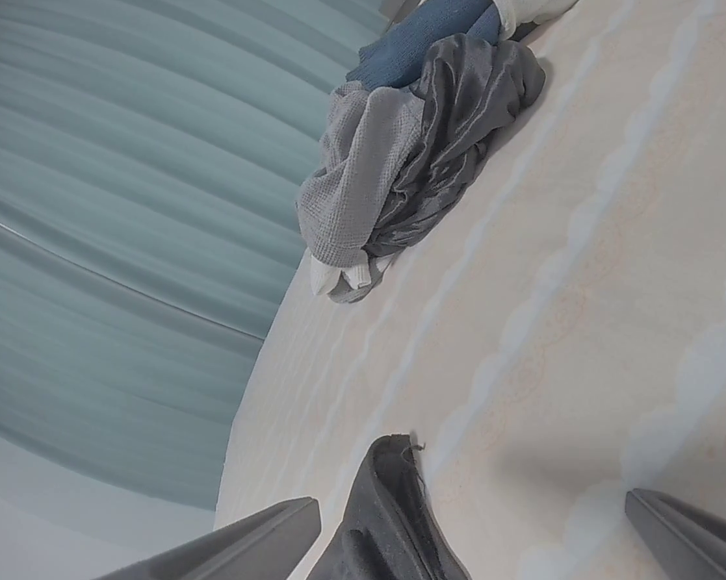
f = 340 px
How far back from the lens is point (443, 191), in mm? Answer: 249 millimeters or so.
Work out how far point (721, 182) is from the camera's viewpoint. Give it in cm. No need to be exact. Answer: Depth: 7 centimeters.
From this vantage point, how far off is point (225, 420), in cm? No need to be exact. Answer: The camera is 201 centimeters from point (225, 420).
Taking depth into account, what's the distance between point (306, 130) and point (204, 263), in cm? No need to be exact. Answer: My estimate is 77 centimeters.
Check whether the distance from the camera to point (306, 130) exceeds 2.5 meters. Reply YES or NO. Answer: NO
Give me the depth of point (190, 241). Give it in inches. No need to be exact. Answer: 63 inches.
